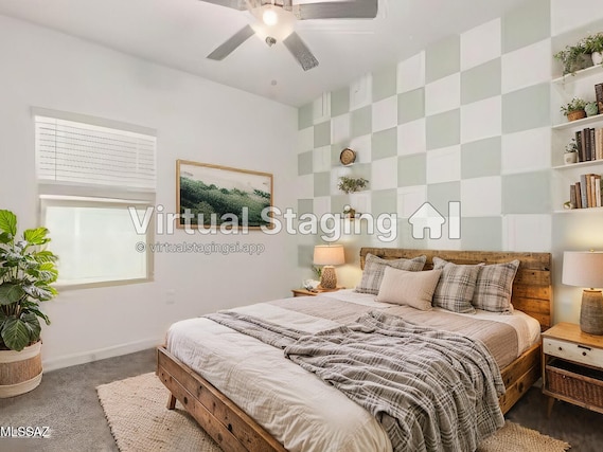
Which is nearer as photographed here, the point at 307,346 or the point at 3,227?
the point at 307,346

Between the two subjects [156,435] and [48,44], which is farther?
[48,44]

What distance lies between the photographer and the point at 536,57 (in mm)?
2872

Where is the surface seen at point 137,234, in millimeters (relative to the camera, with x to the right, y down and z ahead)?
(-1732, 90, 3699)

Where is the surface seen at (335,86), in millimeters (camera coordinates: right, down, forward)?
(426, -1760, 4452)

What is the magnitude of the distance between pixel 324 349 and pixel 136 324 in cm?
262

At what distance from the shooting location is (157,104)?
12.5ft

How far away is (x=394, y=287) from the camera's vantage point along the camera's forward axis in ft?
9.99

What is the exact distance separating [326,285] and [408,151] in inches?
69.9

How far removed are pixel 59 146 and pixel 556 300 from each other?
174 inches

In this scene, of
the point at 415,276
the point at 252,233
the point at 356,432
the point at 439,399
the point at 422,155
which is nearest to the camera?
the point at 356,432

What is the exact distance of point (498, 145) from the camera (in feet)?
10.1

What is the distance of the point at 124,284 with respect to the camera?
3565 millimetres

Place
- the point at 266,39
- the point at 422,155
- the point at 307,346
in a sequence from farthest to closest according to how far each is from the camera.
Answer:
the point at 422,155 → the point at 266,39 → the point at 307,346

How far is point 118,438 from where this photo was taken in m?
2.10

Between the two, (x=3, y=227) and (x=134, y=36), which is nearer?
(x=3, y=227)

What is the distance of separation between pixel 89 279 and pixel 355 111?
3455 millimetres

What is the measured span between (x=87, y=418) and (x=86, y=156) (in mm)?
2294

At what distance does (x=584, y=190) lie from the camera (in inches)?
100

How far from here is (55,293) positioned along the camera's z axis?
2840 mm

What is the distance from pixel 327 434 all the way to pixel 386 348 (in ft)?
2.18

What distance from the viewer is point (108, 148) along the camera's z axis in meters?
3.48

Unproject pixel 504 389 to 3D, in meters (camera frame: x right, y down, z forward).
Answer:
(1.15, 0.93, 2.02)
